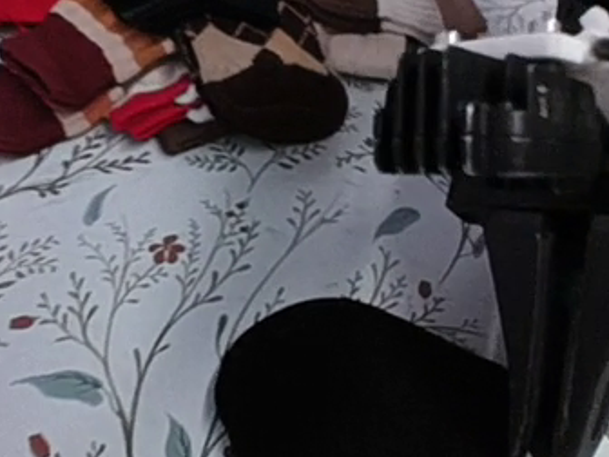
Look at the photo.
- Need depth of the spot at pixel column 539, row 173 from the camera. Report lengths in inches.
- Maybe 4.3 inches.
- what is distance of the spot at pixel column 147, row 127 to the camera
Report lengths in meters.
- 0.265 meters.
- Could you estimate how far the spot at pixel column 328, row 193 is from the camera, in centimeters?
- 26.4 centimeters from the camera.
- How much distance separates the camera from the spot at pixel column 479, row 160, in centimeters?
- Approximately 10.3 centimeters.
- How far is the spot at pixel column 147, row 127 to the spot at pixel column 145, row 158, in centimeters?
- Roughly 1.4 centimeters in a straight line.
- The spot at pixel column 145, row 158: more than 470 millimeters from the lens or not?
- no
